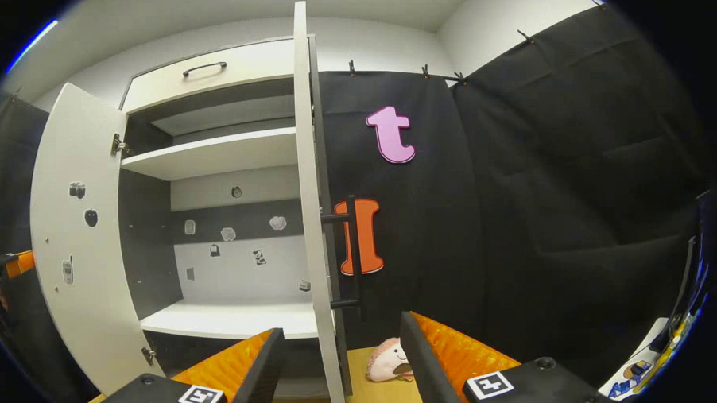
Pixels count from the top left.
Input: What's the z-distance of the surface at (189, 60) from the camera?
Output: About 45.5 centimetres.
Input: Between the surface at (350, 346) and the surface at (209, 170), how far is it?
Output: About 86.3 centimetres.
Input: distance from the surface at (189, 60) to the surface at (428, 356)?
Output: About 77.3 centimetres.
